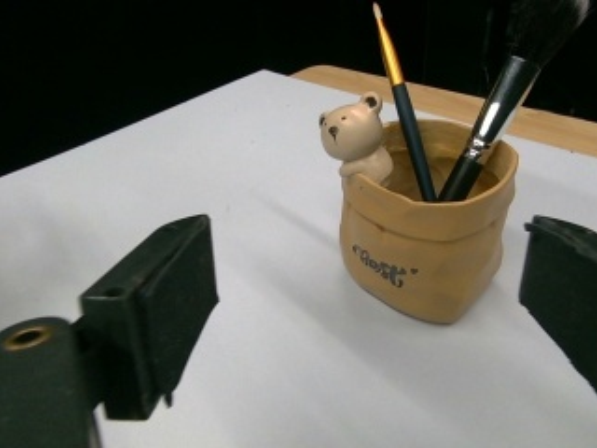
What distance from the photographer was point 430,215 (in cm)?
15.5

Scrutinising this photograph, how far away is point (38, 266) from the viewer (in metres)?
0.29

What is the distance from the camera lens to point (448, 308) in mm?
187

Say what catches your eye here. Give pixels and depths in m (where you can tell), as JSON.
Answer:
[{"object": "thin brush", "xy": [402, 92]}, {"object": "fluffy brush", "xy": [499, 92], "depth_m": 0.169}]

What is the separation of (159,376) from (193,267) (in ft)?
0.07

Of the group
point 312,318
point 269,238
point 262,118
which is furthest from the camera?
point 262,118

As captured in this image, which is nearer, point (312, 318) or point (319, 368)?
point (319, 368)

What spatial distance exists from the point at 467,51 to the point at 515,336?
1.52 m

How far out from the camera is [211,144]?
400mm

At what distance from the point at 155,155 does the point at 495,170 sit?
0.32 metres

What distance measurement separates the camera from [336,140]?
171 mm

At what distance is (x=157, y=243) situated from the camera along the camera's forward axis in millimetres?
82

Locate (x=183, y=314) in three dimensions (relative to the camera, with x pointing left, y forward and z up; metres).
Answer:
(0.022, 0.080, -0.018)

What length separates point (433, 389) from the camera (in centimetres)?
17.2

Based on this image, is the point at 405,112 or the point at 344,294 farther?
the point at 344,294

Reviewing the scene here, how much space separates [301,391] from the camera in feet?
0.60

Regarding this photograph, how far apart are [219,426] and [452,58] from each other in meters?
1.52

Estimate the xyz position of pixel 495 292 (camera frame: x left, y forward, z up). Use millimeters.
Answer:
(-104, 205, -36)
